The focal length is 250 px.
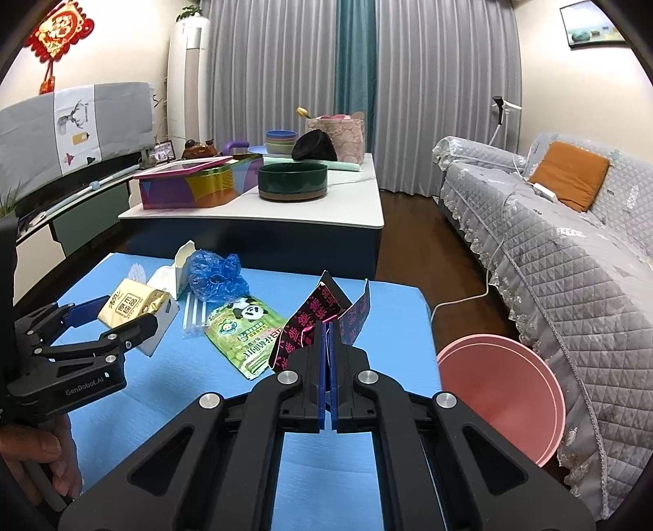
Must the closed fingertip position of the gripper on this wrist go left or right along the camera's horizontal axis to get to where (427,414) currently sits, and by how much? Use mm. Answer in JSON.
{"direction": "right", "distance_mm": 31}

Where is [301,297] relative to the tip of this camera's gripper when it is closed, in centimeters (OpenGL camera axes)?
(-3.8, -0.7, -24.6)

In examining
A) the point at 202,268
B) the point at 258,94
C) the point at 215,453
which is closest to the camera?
the point at 215,453

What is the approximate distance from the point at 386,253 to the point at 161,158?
1711 millimetres

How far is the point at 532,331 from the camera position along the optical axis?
52.3 cm

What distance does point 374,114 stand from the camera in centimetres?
179.0

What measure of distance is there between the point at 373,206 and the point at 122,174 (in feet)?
5.370

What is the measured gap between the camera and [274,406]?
2.52 inches

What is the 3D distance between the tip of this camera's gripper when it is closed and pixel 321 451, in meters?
0.142

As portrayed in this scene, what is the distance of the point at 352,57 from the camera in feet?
4.906

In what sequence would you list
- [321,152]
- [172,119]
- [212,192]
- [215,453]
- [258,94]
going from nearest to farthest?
[215,453], [212,192], [321,152], [172,119], [258,94]

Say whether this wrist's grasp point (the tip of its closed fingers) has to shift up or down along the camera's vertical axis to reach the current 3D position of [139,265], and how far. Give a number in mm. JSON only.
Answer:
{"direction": "up", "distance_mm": 40}

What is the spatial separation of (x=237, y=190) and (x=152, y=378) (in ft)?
1.280

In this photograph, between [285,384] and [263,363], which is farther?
[263,363]

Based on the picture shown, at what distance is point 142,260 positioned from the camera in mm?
456

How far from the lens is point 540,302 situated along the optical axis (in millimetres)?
513

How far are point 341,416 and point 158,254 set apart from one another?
21.82 inches

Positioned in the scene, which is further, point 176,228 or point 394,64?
point 394,64

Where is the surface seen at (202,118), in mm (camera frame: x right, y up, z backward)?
(-1041, 1256, -1640)

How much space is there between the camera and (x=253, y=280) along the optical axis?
40.6cm

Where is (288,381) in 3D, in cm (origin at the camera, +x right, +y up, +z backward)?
(-1.2, -3.7, -7.6)

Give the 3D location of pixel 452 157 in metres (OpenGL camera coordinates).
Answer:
(0.829, 0.721, -1.380)

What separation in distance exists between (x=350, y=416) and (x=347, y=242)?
0.334m

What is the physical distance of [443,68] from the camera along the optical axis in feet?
4.727

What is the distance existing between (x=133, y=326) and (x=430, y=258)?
120.3cm

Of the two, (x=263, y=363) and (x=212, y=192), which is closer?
(x=263, y=363)

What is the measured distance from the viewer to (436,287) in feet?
3.098
